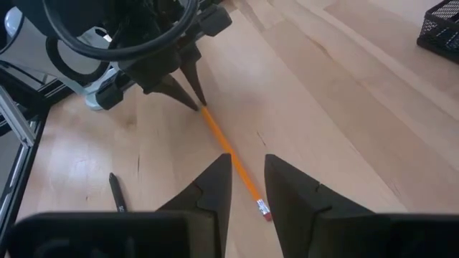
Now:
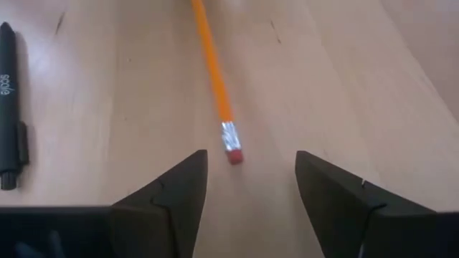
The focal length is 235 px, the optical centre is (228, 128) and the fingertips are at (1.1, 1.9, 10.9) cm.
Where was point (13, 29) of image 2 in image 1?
[115, 174]
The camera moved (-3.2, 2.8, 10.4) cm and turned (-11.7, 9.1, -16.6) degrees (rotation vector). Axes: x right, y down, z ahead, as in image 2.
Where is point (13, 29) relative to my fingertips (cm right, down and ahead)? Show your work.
Same point in image 1: (115, 174)
Lens distortion: small
With the camera's turn undone = (115, 174) rotated by (11.7, -9.1, 16.6) degrees = (64, 85)
Shift in y = 85 - 29 = 56 px
Pixels from centre = 85 - 128 = -43 px
Depth = (focal length * move down - pixels from centre * move ahead) / shift = (235 * 2.8 - (-43) * 10.4) / 56 = (658 - (-447.2)) / 56 = 1105.2 / 56 = 19.7 cm
Right of the camera: about -18.3 cm
Down from the camera: about -8.4 cm
From the fingertips = (right, down, depth) - fingertips = (-18.3, -8.4, 19.7) - (1.1, 1.9, 10.9) = (-19.4, -10.3, 8.8) cm
Between the fingers? no
